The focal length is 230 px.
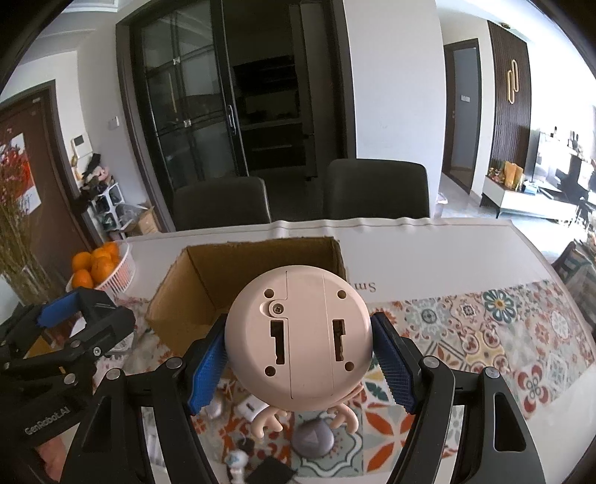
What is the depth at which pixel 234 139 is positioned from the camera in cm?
132.6

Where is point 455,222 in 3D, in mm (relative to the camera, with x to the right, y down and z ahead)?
(465, -103, 574)

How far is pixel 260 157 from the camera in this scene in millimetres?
3144

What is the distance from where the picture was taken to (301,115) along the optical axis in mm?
1354

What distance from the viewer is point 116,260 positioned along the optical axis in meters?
0.505

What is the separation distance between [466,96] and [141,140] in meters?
4.096

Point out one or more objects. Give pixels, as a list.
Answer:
- patterned mat (503, 335)

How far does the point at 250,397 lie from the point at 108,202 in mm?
1924

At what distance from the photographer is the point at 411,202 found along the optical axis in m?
0.723

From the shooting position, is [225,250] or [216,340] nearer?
[216,340]

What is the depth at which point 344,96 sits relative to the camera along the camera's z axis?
1.048m

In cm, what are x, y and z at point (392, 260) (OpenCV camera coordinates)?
(20.2, 0.8, 48.3)

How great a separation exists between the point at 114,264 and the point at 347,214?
29.51 inches

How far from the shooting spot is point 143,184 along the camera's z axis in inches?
56.68

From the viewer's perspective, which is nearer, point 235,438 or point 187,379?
point 187,379

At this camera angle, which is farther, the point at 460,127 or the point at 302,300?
the point at 460,127

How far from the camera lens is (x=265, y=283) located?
10.1 cm

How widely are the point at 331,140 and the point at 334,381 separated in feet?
5.252
